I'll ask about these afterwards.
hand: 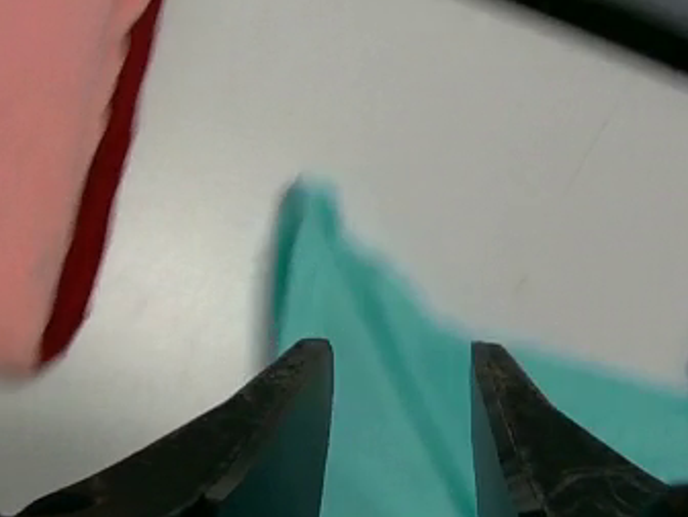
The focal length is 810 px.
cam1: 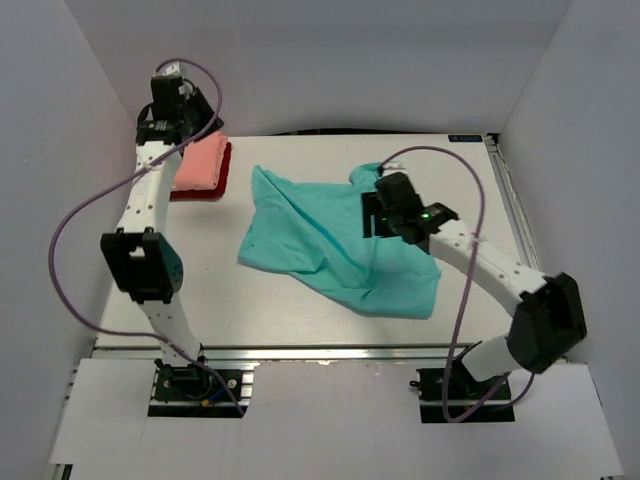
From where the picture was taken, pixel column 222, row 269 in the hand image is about 42.0 centimeters away.
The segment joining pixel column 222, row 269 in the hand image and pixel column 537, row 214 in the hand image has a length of 19.9 centimeters.
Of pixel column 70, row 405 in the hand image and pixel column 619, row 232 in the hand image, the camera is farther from pixel column 619, row 232 in the hand image.
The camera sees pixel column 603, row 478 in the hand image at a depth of 8.1 centimeters.
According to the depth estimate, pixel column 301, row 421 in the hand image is 13.5 centimeters from the camera.
